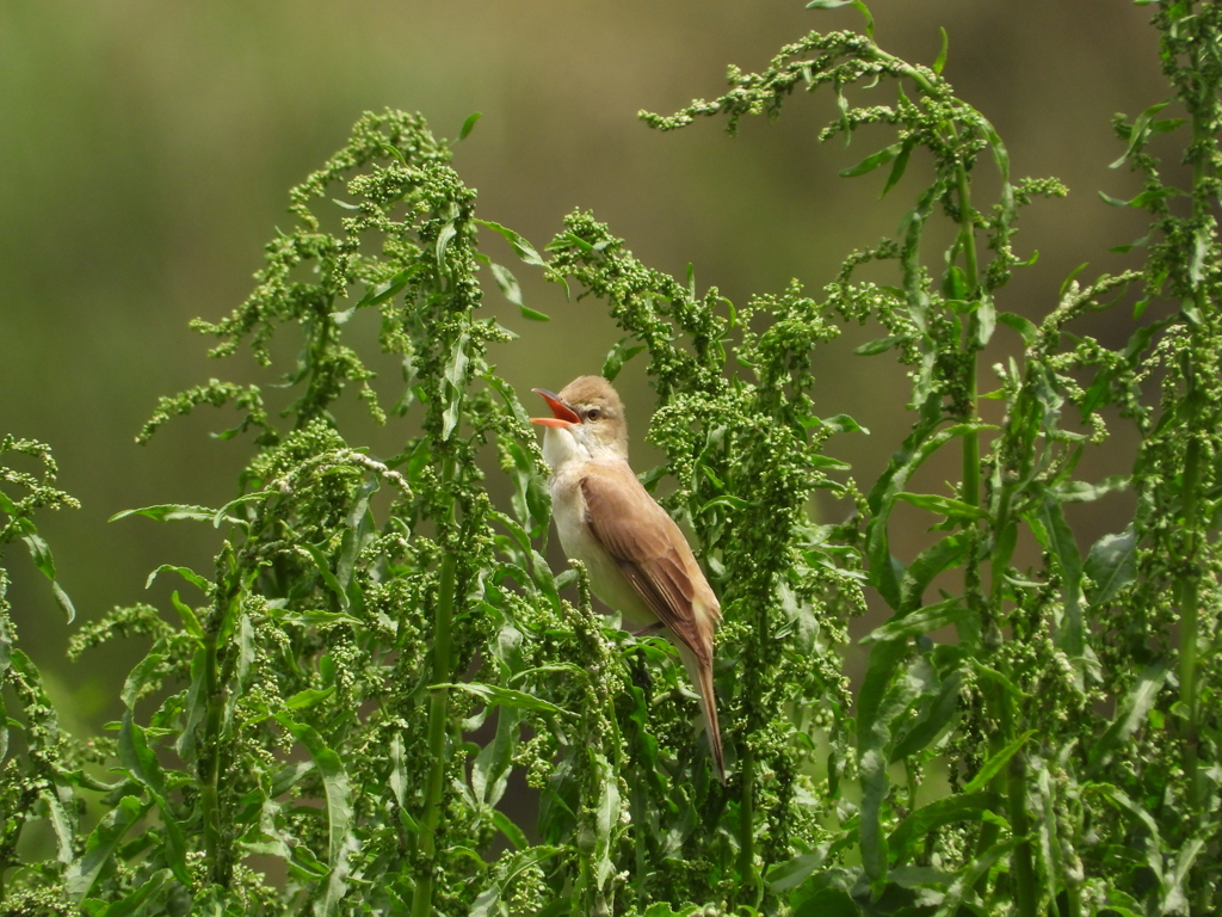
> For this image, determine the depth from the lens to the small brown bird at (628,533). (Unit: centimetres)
Close to 68.6cm.
